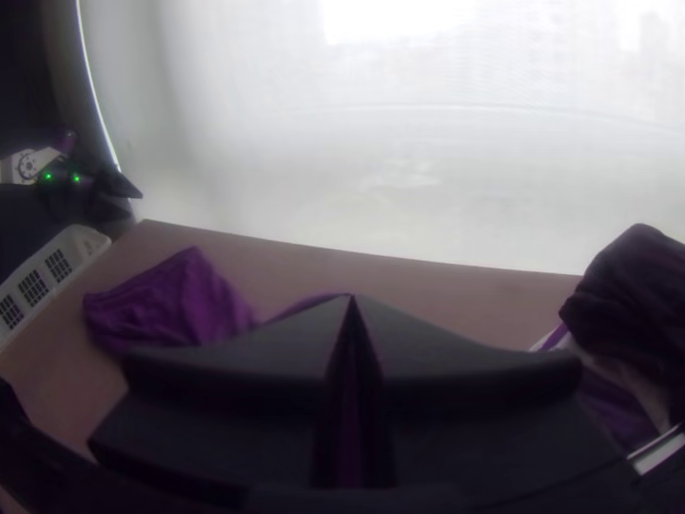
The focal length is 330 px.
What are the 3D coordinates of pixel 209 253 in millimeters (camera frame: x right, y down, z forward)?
(-261, -2, 609)

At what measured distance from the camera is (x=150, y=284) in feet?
1.804

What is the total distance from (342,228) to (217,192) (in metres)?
0.359

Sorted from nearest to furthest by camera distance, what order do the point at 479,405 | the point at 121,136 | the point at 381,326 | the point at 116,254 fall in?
the point at 479,405
the point at 381,326
the point at 116,254
the point at 121,136

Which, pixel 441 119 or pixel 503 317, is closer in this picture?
pixel 503 317

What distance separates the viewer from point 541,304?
0.380 metres

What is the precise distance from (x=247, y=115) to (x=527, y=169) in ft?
1.818

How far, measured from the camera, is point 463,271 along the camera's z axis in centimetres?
46.2

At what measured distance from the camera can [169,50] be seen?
1.939 ft

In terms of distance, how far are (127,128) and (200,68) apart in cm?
44.2

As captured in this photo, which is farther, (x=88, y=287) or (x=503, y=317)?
(x=88, y=287)

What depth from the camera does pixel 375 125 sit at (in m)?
0.532

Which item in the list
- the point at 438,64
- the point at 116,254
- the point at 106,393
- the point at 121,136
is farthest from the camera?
the point at 121,136

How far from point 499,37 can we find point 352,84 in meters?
0.260

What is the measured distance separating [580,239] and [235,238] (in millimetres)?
669

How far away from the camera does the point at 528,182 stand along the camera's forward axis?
0.474m

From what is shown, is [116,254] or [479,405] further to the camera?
[116,254]

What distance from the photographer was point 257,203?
29.82 inches

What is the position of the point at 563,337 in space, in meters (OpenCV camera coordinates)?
(0.182, 0.073, 0.222)

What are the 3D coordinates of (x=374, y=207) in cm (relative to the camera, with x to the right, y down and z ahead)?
(6.2, -9.7, 62.8)

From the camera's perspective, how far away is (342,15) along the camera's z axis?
0.431 m

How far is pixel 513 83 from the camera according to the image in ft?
1.297

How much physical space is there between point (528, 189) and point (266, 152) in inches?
20.57
